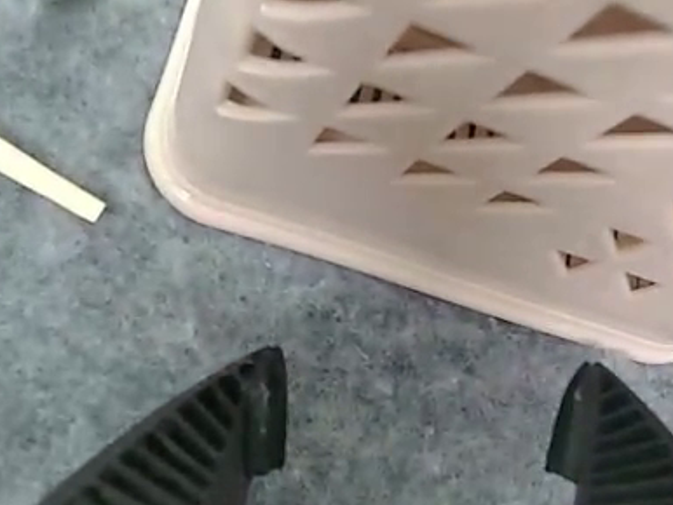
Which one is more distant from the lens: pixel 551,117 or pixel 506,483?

Pixel 506,483 is farther.

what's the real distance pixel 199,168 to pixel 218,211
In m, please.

Straight line: 0.014 m.

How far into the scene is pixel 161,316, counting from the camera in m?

Its depth is about 0.154 m.

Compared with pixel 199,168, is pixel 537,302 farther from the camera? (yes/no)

yes

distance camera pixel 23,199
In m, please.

Estimated at 0.152 m.

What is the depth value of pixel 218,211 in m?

About 0.158 m.

